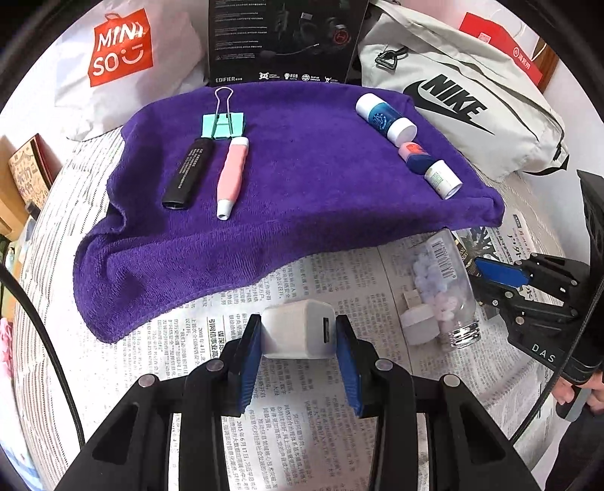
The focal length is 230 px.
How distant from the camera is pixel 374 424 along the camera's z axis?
4.30 inches

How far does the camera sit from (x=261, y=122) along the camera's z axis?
21.4 centimetres

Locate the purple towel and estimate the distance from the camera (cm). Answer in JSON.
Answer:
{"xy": [302, 181], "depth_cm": 18.0}

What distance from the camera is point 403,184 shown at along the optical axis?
0.645 ft

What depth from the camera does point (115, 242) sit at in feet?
0.34

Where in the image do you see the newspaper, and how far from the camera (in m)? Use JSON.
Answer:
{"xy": [302, 426], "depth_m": 0.107}

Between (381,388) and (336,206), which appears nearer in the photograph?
(381,388)

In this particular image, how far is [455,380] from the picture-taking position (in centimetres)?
6.2

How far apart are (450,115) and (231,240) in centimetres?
34.1

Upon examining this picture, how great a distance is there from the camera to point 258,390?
115 mm

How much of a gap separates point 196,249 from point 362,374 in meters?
0.10

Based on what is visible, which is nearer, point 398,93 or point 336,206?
point 336,206

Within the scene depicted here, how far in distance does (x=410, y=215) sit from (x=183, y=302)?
0.517ft

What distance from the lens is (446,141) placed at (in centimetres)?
20.6

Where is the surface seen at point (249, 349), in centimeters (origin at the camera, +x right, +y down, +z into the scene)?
(-2.0, 3.6, 8.9)

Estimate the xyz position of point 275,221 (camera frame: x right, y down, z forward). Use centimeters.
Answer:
(-1.2, -2.1, 12.1)

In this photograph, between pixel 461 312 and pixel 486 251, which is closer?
pixel 461 312

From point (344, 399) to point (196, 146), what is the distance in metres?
0.23

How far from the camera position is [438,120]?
9.72 inches
